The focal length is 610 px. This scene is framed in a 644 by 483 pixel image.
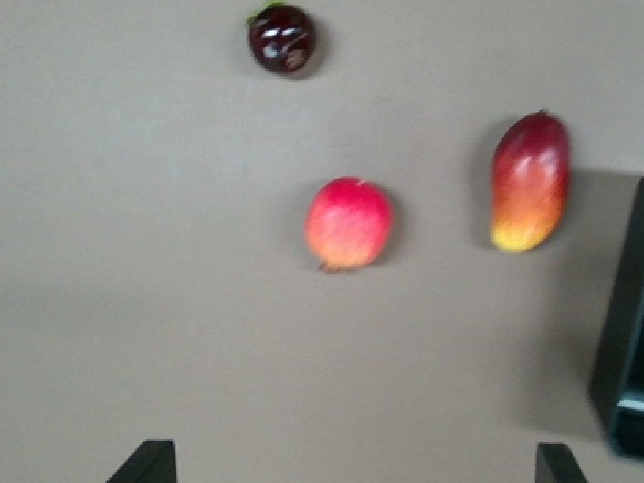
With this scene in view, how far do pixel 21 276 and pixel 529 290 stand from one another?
0.502 metres

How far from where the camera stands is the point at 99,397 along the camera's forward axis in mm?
643

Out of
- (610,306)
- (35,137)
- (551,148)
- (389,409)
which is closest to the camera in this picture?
(551,148)

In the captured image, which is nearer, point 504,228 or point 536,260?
point 504,228

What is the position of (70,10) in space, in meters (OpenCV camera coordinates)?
(-0.239, -0.221, 0.612)

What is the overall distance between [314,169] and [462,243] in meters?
0.156

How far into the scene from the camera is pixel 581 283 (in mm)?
548

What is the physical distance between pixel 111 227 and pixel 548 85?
0.439 m

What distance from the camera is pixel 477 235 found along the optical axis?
0.560 m

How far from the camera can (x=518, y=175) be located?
494mm

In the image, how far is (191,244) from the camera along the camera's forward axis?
0.610 m

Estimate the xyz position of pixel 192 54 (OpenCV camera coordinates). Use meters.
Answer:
(-0.120, -0.177, 0.593)

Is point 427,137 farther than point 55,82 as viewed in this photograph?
No

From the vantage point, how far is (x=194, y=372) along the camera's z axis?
0.622 meters

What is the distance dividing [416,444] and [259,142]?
12.95 inches

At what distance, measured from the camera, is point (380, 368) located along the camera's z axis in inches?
23.13

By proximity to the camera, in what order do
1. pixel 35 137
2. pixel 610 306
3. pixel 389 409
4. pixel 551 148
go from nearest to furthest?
pixel 551 148, pixel 610 306, pixel 389 409, pixel 35 137

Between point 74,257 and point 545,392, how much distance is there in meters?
0.480

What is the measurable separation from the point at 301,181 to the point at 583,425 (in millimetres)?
358

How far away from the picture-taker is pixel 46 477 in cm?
66.3

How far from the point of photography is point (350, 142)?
1.880ft

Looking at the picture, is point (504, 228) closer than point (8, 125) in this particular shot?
Yes

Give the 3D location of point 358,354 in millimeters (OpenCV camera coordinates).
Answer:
(36, 110, 590)
